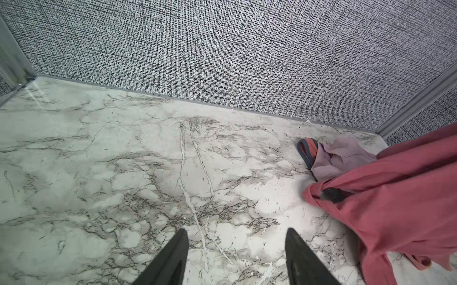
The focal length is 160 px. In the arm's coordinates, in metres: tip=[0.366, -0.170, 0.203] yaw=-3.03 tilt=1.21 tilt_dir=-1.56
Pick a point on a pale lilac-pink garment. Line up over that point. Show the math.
Pale lilac-pink garment: pixel (343, 155)
Where the gripper would land: (197, 275)
Offset right in the picture ≈ 0.305 m
Offset up in the picture ≈ 0.211 m
Picture right, in the arm's axes = (cos(yaw), sin(yaw)) = (cos(-3.03), sin(-3.03)) = (-0.994, -0.111)
Picture up, in the arm's axes = (-sin(yaw), cos(yaw)) = (0.111, -0.994)
Move = offset right × picture right + offset up × picture up = 0.305 × (-0.994, -0.111) + 0.211 × (0.111, -0.994) = (-0.280, -0.244) m
New position = tip + move = (0.366, -0.170) + (-0.280, -0.244) = (0.086, -0.414) m
Length of the move = √((-0.280)² + (-0.244)²) = 0.371 m
Lined up already (within 0.02 m)? 0.371 ≥ 0.02, so no
